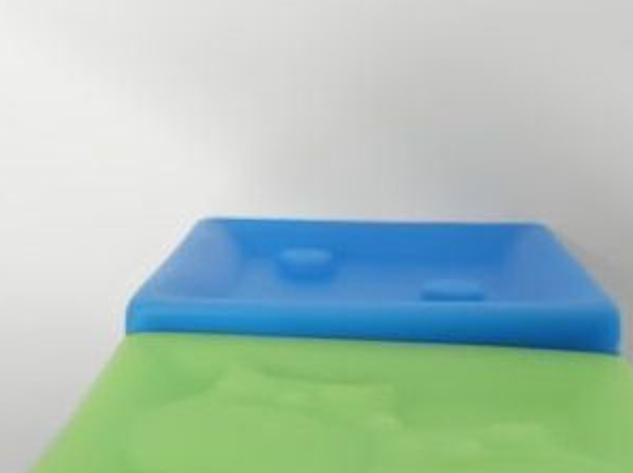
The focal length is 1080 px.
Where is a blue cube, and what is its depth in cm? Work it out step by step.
Pixel: (258, 278)
Opposite edges: (159, 270), (604, 290)
Size in the image = √((604 − 159)² + (290 − 270)²) = 445 px
Physical size ≈ 5.1 cm
Distance from the camera = focal length × physical size / size in the image = 1080 × 5.1 / 445 = 12.4 cm
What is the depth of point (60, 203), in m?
0.165
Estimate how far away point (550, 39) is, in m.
0.157
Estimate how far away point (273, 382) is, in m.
0.098
